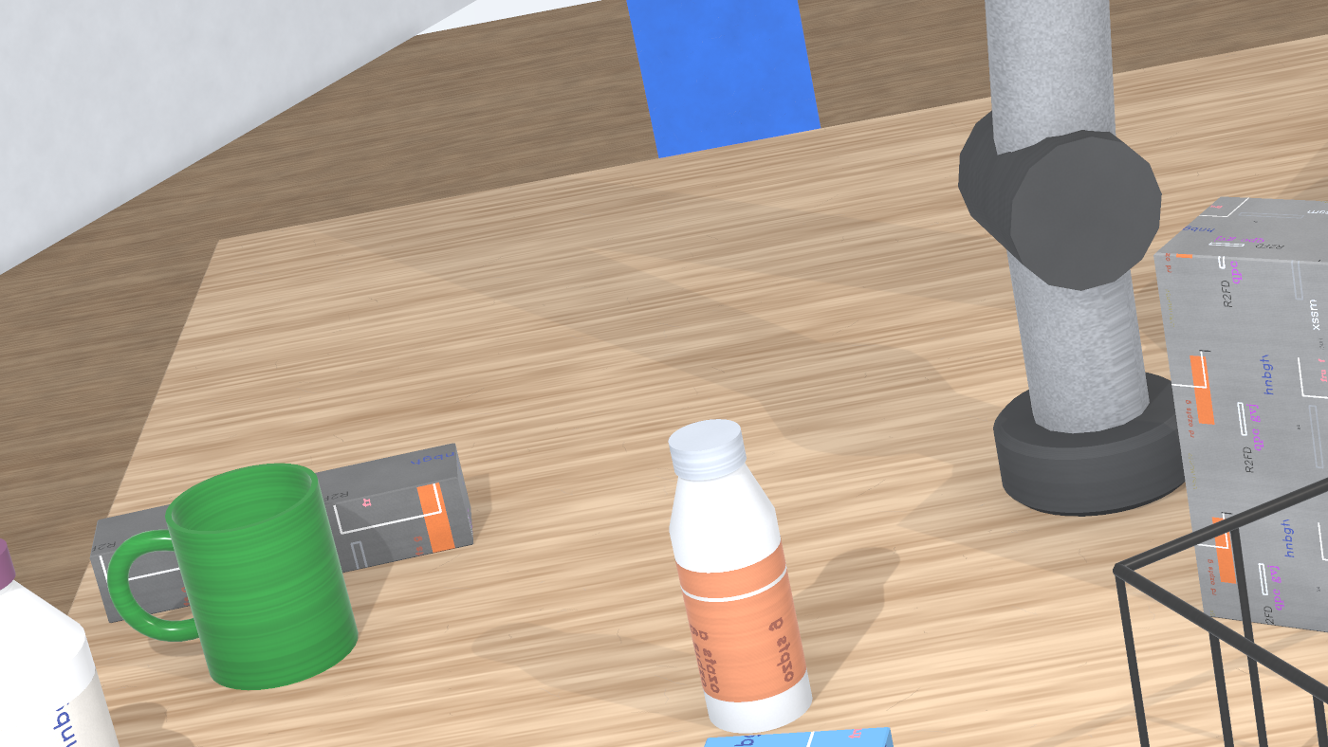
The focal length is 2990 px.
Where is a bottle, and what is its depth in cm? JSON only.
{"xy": [735, 583], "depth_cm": 121.6}
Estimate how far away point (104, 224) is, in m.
4.979
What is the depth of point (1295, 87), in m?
1.853
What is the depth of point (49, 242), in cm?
492.5
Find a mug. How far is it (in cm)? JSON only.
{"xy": [249, 577], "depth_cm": 134.5}
